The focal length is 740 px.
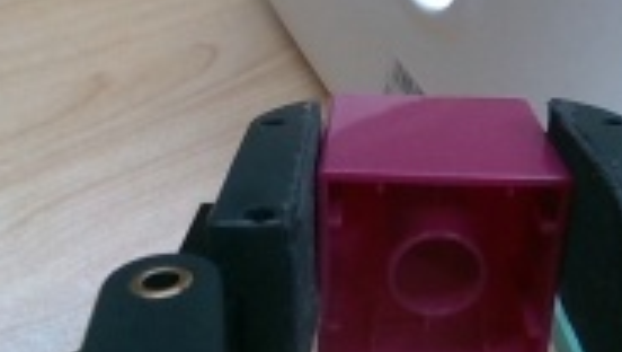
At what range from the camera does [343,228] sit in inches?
3.53

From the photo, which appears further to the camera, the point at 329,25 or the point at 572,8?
the point at 329,25

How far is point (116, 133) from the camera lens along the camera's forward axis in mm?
252

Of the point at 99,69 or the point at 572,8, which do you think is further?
the point at 99,69

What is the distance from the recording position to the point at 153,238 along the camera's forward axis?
0.234 meters

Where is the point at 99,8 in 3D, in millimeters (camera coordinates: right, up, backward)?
(-80, 64, -281)

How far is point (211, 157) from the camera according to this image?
0.252m

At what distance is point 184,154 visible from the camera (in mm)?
252

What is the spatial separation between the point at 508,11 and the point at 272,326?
0.336 ft

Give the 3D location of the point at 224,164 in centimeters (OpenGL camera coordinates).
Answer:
(-2.9, 0.4, -25.2)

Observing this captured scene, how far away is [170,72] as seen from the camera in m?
0.269

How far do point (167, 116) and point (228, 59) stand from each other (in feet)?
0.113

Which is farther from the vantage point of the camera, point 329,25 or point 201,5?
point 201,5

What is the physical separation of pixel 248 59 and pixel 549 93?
0.141 metres

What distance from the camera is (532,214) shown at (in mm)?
88

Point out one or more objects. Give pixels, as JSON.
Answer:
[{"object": "magenta block", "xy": [437, 231]}]

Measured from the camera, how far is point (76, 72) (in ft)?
0.865

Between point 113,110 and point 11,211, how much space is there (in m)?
0.048
